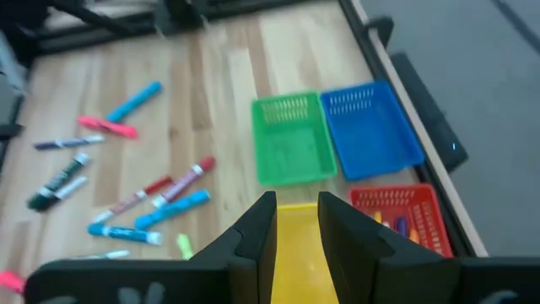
<question>what's the forward distance to the pink marker at pixel (165, 198) from the fingertips along the tool axis
[m]</question>
<answer>about 0.288 m</answer>
<question>How do I reposition the tool tip sideways and up or down so it's aimed at the yellow bin at pixel (302, 281) (m)?</question>
<answer>right 0.033 m; down 0.243 m</answer>
<question>Would the gripper have to move left or right to meet the pink marker at pixel (165, 198)?</question>
<answer>left</answer>
<question>how far forward along the gripper's axis is the yellow bin at pixel (302, 281) relative to the finger tips
[m]</question>
<answer>about 0.195 m</answer>
